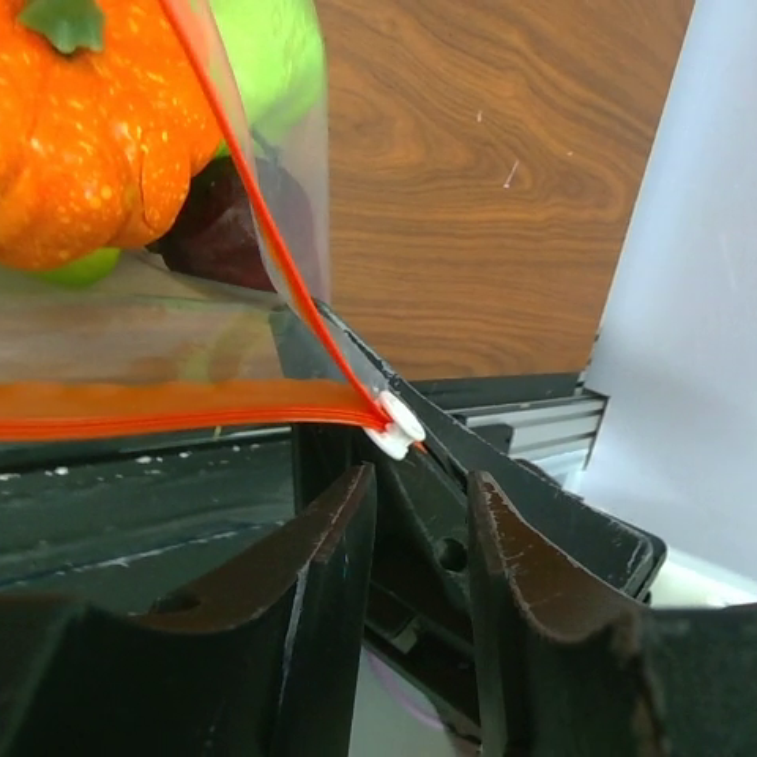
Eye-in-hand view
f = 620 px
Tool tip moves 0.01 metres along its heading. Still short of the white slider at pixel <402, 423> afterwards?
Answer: Yes
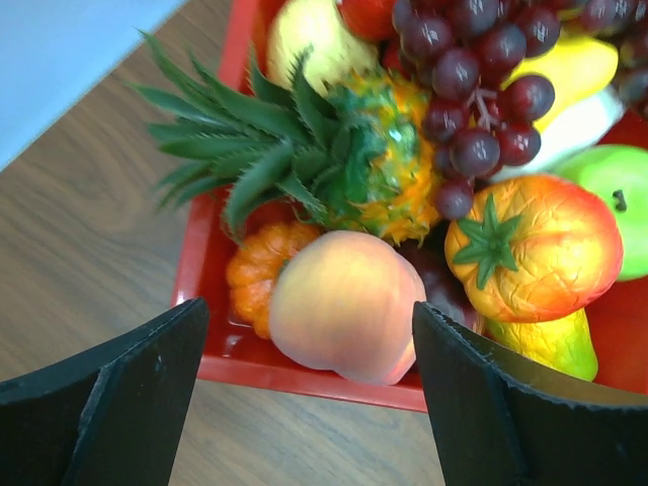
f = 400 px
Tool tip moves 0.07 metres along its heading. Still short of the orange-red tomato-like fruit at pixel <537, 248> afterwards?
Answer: No
